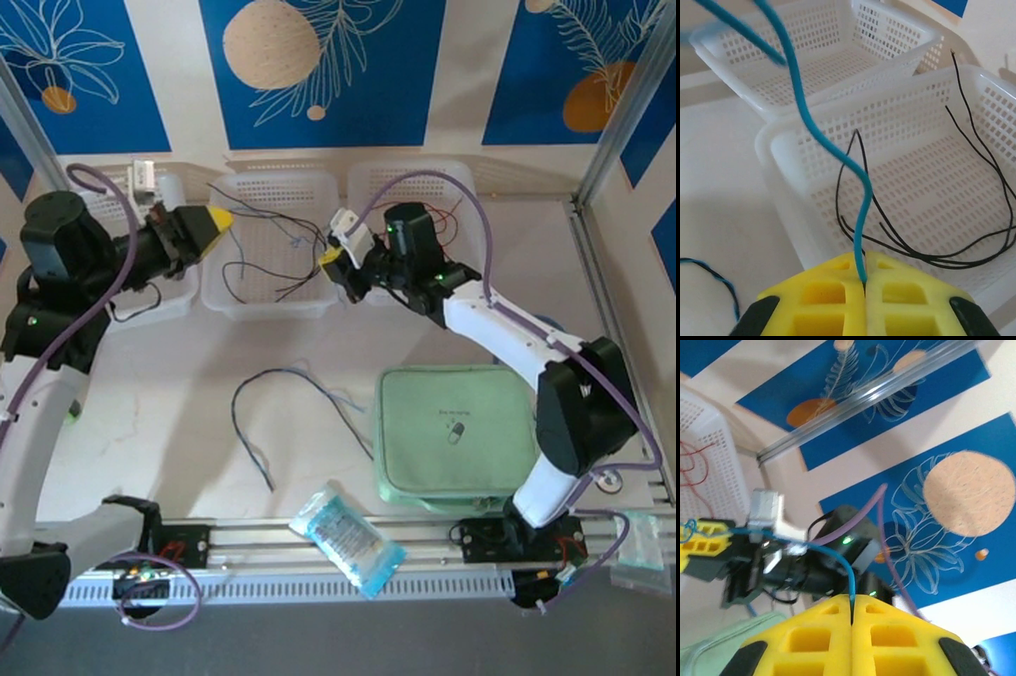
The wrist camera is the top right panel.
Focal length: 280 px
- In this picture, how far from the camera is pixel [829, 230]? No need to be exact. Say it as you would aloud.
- three hundred thirty-nine millimetres
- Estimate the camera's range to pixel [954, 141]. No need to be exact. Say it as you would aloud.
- four hundred forty-one millimetres
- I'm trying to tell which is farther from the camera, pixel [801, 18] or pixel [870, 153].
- pixel [801, 18]
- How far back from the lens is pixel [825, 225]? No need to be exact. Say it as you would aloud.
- three hundred forty-four millimetres
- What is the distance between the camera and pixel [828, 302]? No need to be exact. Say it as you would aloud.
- seventy-four millimetres
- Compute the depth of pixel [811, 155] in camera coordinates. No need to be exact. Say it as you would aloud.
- three hundred fifty-five millimetres
